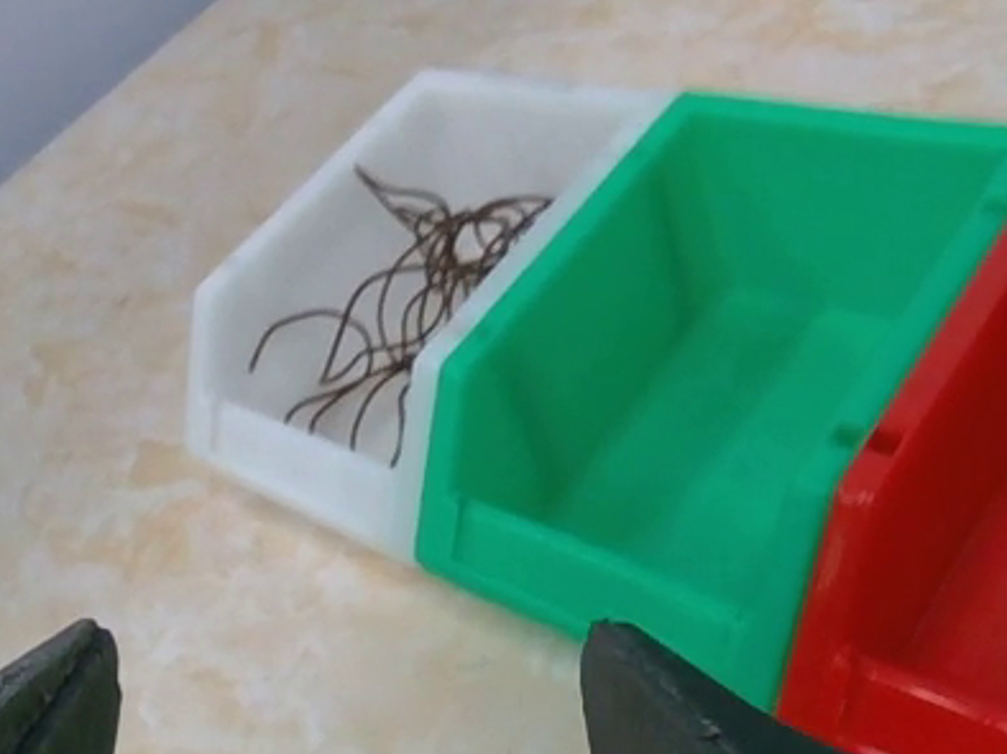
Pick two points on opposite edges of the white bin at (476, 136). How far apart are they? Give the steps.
Actual span ≈ 18.5 cm
Edges: (266, 493), (500, 77)
Span in the image = √((500 − 266)² + (493 − 77)²) = 477 px
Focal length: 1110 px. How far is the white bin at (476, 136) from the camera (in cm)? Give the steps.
Distance from the camera = focal length × actual span ÷ span in the image = 1110 × 18.5 ÷ 477 = 43.1 cm
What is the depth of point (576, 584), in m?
0.311
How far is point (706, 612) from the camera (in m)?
0.284
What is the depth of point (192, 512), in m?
0.450
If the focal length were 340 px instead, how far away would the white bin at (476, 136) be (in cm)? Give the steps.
Distance from the camera = focal length × actual span ÷ span in the image = 340 × 18.5 ÷ 477 = 13.2 cm
